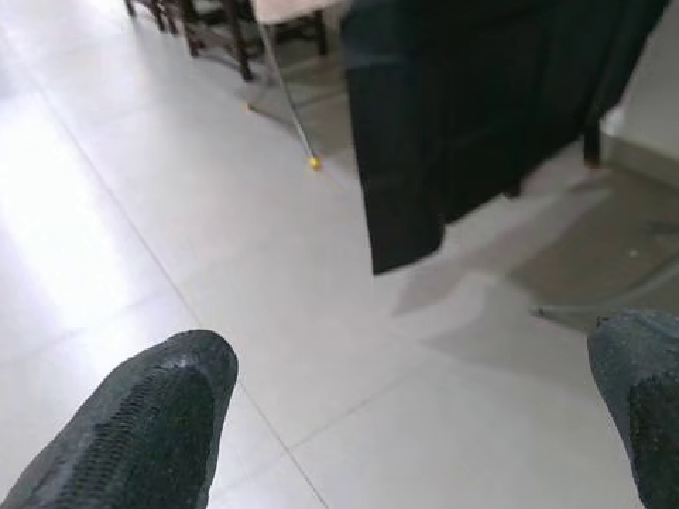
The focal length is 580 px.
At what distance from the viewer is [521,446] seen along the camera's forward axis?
0.873 meters

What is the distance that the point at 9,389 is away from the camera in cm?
104.5

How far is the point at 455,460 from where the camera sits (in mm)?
869

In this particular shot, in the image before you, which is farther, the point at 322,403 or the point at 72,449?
the point at 322,403

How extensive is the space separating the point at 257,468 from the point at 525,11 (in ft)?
2.736

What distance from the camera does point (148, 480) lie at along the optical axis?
68 mm

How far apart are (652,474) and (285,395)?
946 millimetres

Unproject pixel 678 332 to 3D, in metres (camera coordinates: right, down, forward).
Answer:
(0.049, 0.011, 0.080)

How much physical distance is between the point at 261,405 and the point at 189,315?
272mm

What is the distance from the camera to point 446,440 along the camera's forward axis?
2.939 feet

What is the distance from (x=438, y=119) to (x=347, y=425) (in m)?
0.519

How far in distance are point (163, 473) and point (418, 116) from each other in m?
0.877

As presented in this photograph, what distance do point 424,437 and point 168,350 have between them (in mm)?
876

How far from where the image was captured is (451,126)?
95.8 cm

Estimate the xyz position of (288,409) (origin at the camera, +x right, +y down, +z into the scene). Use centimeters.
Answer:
(-8.5, 26.2, 96.8)

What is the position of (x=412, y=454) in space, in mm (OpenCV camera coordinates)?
(115, 315, 885)

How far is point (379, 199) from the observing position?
3.322ft

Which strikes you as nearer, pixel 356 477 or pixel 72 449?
pixel 72 449

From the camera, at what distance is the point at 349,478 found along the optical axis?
86.8 centimetres

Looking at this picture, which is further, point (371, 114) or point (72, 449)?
point (371, 114)

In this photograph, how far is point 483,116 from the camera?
99.7cm
